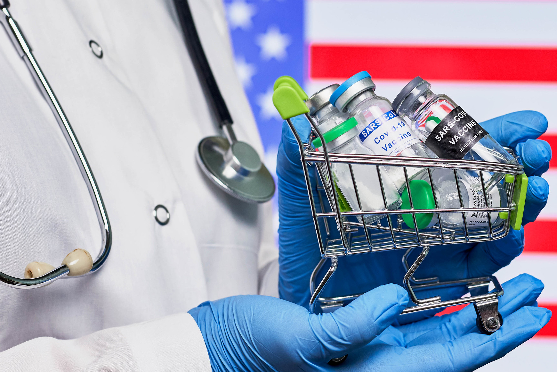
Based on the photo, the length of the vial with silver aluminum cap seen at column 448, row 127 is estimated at 0.060 meters.
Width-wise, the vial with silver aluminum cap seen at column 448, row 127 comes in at 0.023 meters.
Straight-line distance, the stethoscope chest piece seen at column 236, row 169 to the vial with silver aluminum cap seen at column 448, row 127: 0.140 meters.
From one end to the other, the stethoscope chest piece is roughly 0.054 meters.
